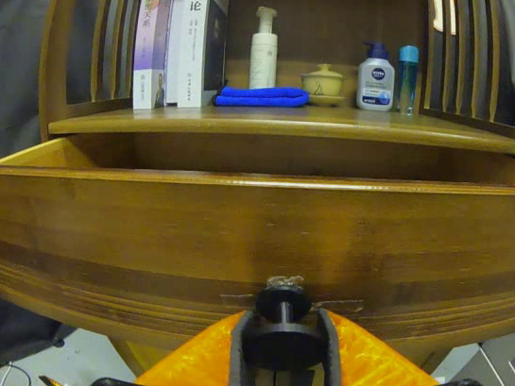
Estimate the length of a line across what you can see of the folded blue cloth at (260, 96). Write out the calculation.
Actual size ≈ 13.4 cm
Opposite edges: (215, 96), (309, 97)
Apparent size = √((309 − 215)² + (97 − 96)²) = 94 px
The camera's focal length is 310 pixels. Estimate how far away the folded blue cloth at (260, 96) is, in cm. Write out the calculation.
Distance = focal length × actual size ÷ apparent size = 310 × 13.4 ÷ 94 = 44.2 cm
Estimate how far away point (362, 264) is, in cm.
13.8
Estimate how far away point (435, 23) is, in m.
0.470
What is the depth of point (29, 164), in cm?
21.2
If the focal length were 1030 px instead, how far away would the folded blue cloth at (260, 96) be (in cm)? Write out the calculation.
Distance = focal length × actual size ÷ apparent size = 1030 × 13.4 ÷ 94 = 146.8 cm
